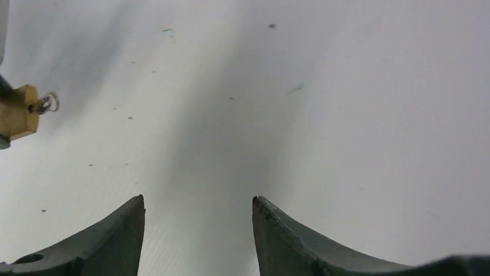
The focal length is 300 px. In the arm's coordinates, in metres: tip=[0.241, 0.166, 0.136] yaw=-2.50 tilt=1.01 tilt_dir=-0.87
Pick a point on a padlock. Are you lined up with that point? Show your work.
Padlock: pixel (17, 110)
Where the gripper would land, going straight down: (212, 202)
Offset right in the picture: about -0.137 m
Offset up in the picture: about 0.066 m
Picture right, in the arm's axes = (cos(yaw), sin(yaw)) = (cos(-2.50), sin(-2.50)) = (-0.801, -0.598)
Picture up, in the arm's axes = (-sin(yaw), cos(yaw)) = (0.598, -0.801)
Move = offset right * picture right + offset up * picture up = -0.137 * (-0.801, -0.598) + 0.066 * (0.598, -0.801) = (0.149, 0.029) m
Goal = tip + move = (0.241, 0.166) + (0.149, 0.029) = (0.390, 0.195) m
Distance to move = sqrt(0.149^2 + 0.029^2) = 0.152 m
Lined up (within 0.02 m)? 0.152 >= 0.02, so no
